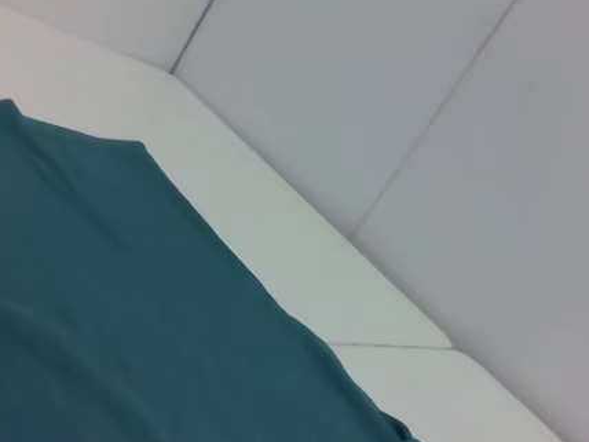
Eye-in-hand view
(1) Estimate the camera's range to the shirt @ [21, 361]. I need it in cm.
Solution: 42.6 cm
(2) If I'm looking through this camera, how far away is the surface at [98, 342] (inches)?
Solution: 19.2 in
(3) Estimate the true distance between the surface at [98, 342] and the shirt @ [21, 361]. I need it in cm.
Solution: 6.5 cm
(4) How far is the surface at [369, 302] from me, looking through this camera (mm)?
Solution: 874 mm
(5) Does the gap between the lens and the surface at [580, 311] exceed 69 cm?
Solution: yes
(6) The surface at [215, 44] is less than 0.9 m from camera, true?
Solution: no
